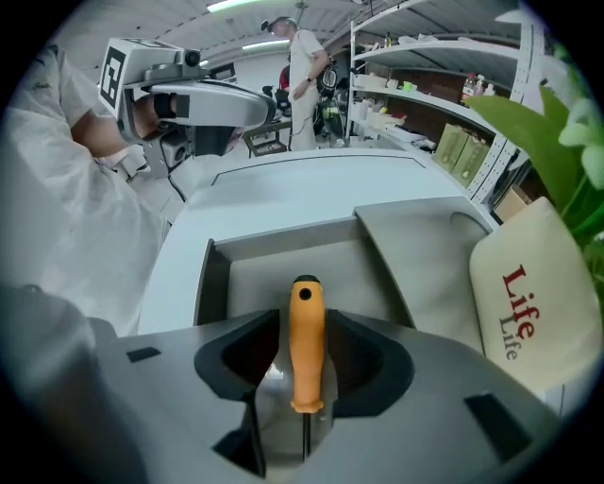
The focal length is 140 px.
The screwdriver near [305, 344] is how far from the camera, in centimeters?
8.3 centimeters.
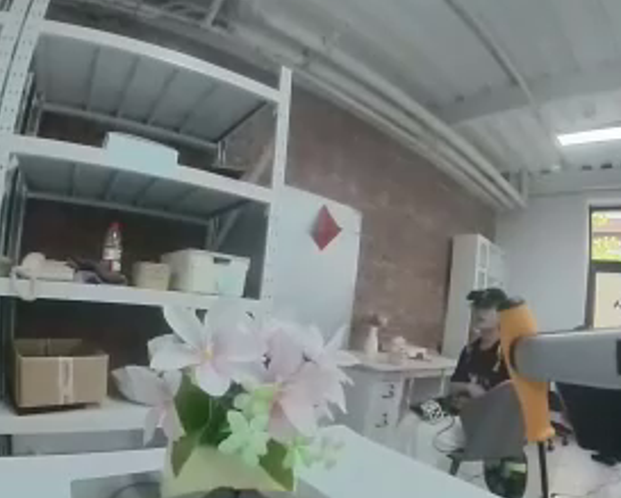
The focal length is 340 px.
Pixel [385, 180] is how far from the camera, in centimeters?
294.7 centimeters.
